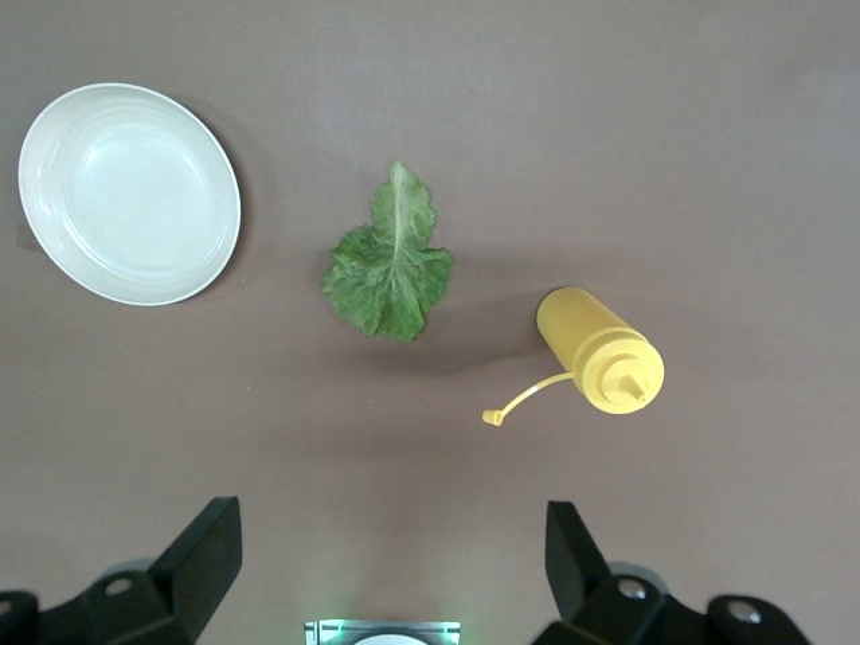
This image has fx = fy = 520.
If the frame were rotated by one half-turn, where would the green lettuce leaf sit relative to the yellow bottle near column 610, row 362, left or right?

right

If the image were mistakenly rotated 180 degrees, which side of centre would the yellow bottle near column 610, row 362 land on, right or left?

left

